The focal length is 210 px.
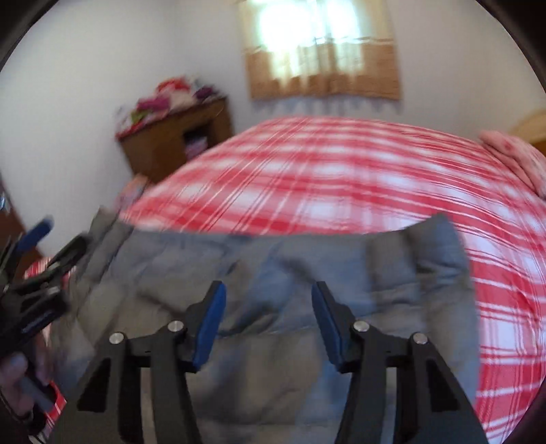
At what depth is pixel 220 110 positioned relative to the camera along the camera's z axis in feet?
6.507

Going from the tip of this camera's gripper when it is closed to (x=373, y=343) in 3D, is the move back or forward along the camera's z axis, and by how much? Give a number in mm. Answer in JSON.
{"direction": "back", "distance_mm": 68}

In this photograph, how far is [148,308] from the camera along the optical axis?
0.218m

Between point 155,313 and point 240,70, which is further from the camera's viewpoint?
point 240,70

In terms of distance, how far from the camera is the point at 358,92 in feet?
4.737

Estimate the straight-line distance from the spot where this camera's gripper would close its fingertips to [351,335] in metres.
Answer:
0.067

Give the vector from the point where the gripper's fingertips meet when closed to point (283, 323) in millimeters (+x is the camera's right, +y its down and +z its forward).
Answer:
(17, 52, 65)

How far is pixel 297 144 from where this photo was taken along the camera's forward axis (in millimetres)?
672

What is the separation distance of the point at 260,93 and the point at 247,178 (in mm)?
1832

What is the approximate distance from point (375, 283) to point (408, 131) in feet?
3.140

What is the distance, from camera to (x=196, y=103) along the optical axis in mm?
1676

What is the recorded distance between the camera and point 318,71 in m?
1.452

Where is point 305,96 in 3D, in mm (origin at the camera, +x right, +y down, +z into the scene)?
(396, -1356, 1734)

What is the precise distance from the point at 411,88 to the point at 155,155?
2.322 metres

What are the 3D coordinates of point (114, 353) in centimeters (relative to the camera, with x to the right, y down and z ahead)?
(-5.5, 4.4, 5.2)

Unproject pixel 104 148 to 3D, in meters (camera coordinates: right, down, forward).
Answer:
(-1.512, -0.807, 1.420)

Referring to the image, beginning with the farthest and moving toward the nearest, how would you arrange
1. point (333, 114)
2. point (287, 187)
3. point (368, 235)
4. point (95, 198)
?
1. point (333, 114)
2. point (95, 198)
3. point (287, 187)
4. point (368, 235)

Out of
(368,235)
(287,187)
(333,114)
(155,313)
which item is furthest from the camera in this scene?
(333,114)

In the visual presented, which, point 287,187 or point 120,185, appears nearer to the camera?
point 287,187

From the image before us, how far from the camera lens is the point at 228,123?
2173mm

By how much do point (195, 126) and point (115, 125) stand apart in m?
0.844

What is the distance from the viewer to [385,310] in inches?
6.92

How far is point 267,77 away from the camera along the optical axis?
5.453 feet

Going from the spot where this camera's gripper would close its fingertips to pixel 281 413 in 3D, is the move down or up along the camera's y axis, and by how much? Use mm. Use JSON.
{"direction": "down", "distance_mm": 106}

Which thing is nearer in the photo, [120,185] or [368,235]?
[368,235]

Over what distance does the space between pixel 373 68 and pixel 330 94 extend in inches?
20.65

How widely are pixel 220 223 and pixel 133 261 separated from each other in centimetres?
17.5
